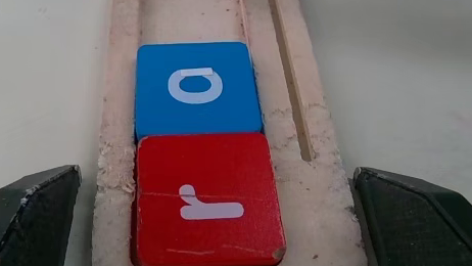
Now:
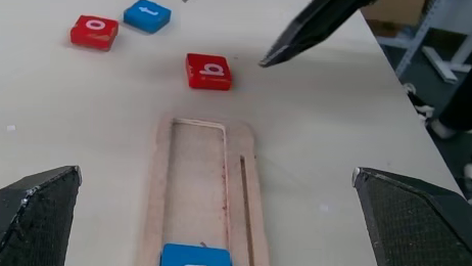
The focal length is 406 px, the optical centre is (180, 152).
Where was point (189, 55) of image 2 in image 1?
out of view
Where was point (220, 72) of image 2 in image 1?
out of view
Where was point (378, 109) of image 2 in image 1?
out of view
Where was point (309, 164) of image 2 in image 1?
out of view
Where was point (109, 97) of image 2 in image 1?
out of view
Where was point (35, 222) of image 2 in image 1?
on the gripper
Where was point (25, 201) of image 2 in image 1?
on the gripper
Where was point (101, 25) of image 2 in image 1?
out of view
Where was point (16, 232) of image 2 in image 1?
on the gripper
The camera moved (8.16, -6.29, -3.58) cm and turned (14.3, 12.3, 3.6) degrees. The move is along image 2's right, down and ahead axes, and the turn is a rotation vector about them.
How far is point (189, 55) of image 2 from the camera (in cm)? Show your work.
Same point in image 1: out of view, so can't triangulate
Estimated depth ≈ 30.7 cm
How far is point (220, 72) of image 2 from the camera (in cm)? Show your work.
Same point in image 1: out of view, so can't triangulate
Estimated depth ≈ 29.7 cm
